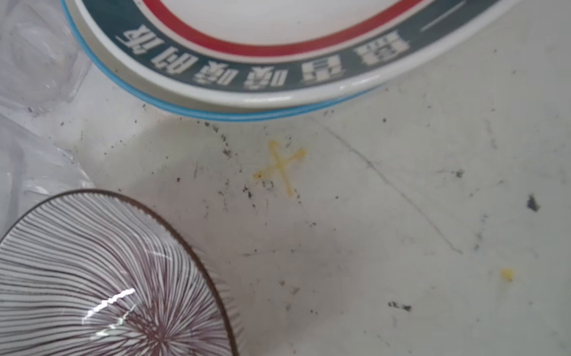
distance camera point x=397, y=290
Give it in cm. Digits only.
14.1
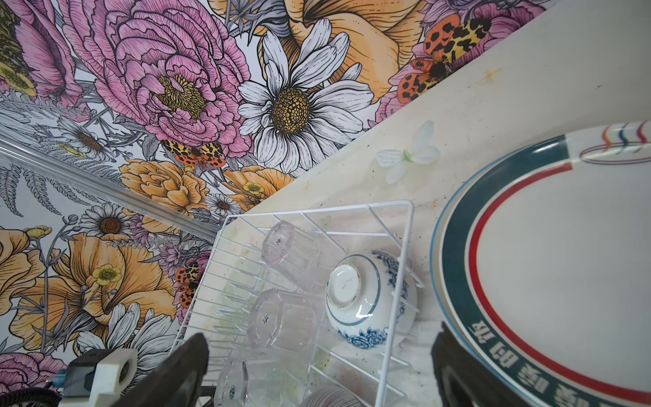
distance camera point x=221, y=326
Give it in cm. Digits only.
57.7
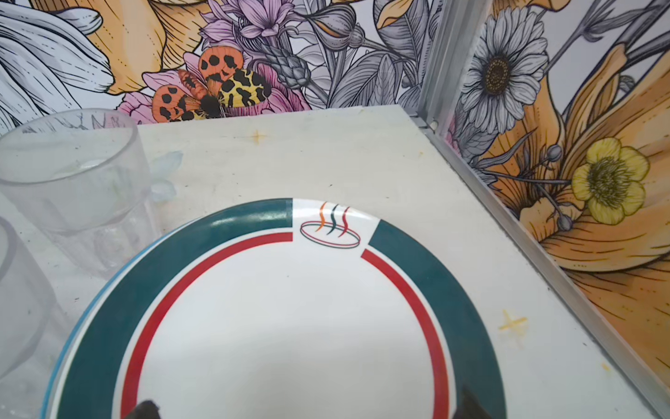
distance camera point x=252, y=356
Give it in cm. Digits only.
15.9
